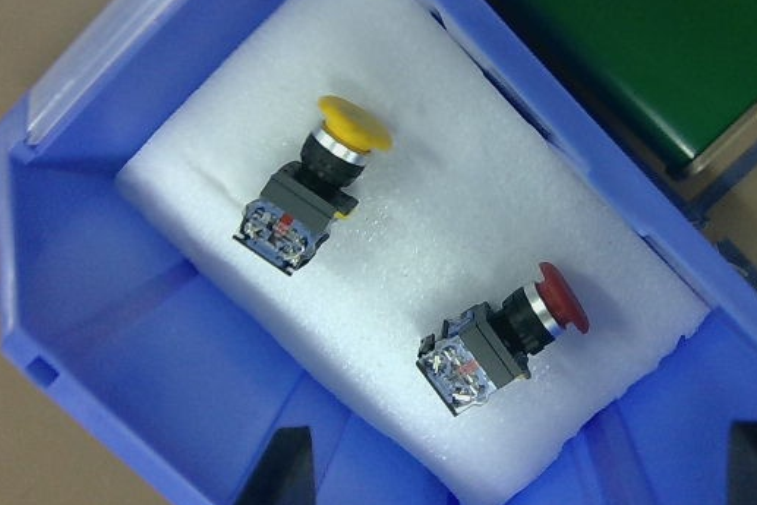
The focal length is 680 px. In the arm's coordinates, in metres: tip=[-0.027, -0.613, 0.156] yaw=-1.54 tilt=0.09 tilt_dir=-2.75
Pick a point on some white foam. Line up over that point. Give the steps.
White foam: at (469, 202)
Where the gripper would land: (479, 260)
Gap right in the picture ~ -0.004 m
Gap up in the picture ~ 0.027 m
Picture right, in the arm's axes = (cos(yaw), sin(yaw)) = (cos(-1.54), sin(-1.54)) = (0.031, -1.000)
Picture up, in the arm's axes = (-sin(yaw), cos(yaw)) = (1.000, 0.031)
Move = gap right * picture right + gap up * picture up = -0.004 * (0.031, -1.000) + 0.027 * (1.000, 0.031) = (0.027, 0.005) m
Target = tip + move = (-0.027, -0.613) + (0.027, 0.005) = (0.000, -0.608) m
Distance to move = sqrt(0.027**2 + 0.005**2) = 0.027 m
Lined up already (within 0.02 m)? 0.027 >= 0.02, so no
